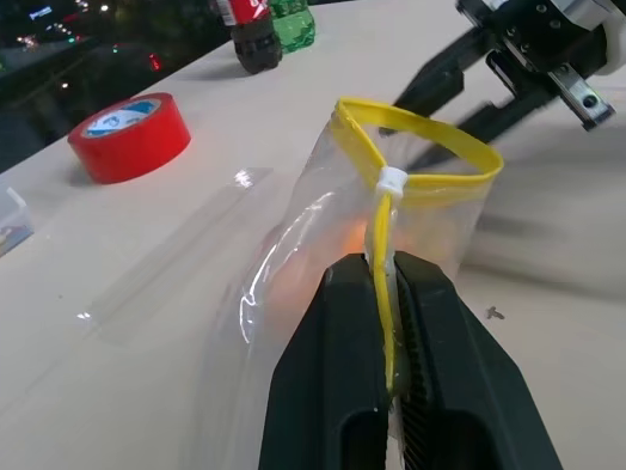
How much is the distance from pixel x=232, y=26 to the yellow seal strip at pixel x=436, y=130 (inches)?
About 17.8 in.
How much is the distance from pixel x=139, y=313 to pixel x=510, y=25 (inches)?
About 9.7 in.
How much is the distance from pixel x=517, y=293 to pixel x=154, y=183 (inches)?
About 12.8 in.
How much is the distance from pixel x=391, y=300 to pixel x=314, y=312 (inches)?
About 0.5 in.
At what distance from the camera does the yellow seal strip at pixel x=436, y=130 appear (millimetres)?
Roughly 184 mm.
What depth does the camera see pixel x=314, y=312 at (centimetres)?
That's 7.5 cm.
